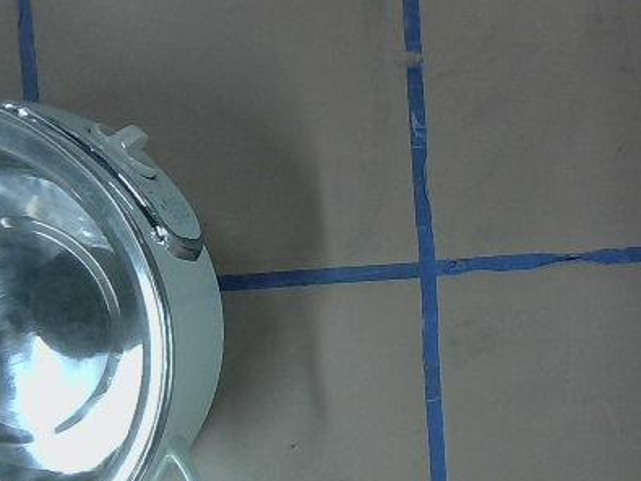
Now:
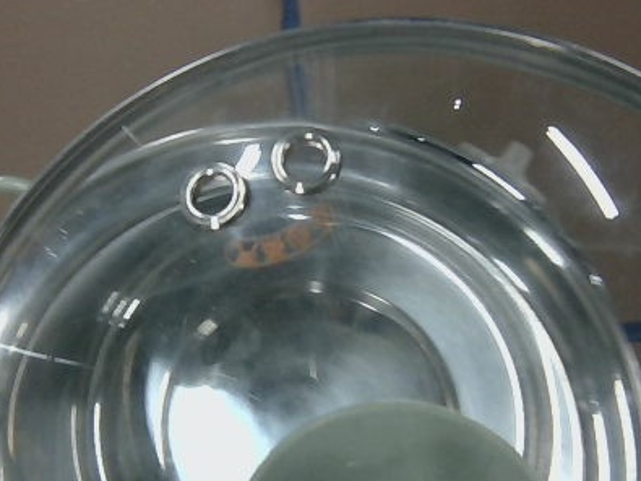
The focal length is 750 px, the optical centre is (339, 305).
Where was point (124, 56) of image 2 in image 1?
out of view
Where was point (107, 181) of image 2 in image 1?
out of view
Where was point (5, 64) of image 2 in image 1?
out of view
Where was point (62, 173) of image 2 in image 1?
out of view
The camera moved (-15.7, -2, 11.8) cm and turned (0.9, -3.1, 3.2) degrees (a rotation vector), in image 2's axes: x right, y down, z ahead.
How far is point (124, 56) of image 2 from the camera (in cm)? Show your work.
Match in image 1: out of view, so can't triangulate
Depth by eye ≈ 37.1 cm
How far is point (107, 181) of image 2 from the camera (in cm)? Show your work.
Match in image 1: out of view, so can't triangulate
Depth by eye ≈ 21.0 cm
